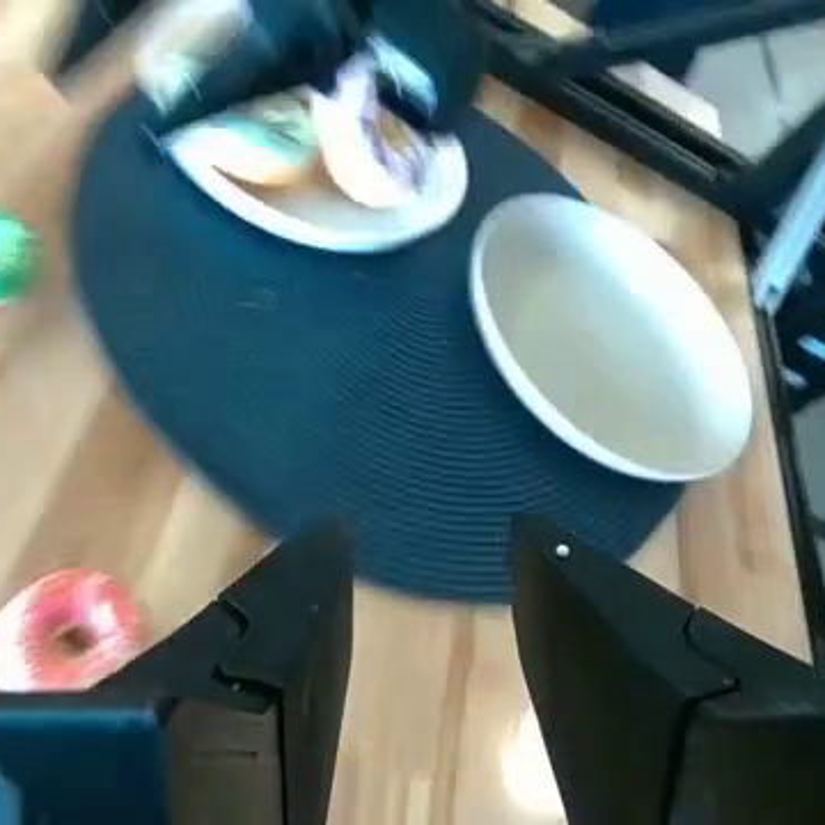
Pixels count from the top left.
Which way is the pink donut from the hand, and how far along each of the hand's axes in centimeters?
11.6 left, 9.6 down and 11.2 forward

